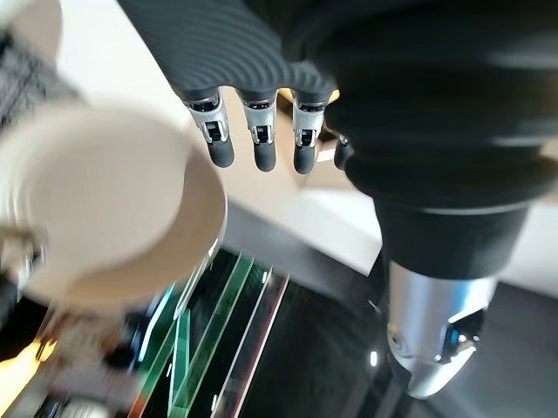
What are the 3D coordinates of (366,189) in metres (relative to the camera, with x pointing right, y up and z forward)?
(0.021, 0.009, 0.070)

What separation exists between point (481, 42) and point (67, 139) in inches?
11.25

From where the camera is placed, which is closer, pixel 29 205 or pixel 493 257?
pixel 493 257

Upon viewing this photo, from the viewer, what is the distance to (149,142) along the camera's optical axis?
0.256 m

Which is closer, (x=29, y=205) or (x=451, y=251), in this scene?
(x=451, y=251)

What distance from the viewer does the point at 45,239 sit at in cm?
24.6

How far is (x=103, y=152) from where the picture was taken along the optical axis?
0.247 m

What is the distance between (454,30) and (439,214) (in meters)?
0.036

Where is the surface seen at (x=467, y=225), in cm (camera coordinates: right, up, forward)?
(4.2, 0.0, 6.3)

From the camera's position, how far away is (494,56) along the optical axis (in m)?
0.042

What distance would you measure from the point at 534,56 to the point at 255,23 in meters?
0.058

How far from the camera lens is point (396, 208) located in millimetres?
69

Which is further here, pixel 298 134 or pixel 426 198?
pixel 298 134

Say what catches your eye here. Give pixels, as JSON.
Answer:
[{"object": "plate", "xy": [105, 218]}]

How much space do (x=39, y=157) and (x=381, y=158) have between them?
27.7 centimetres

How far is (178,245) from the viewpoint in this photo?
0.301 meters

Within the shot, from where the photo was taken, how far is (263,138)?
0.171 m

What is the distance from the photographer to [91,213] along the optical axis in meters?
0.266
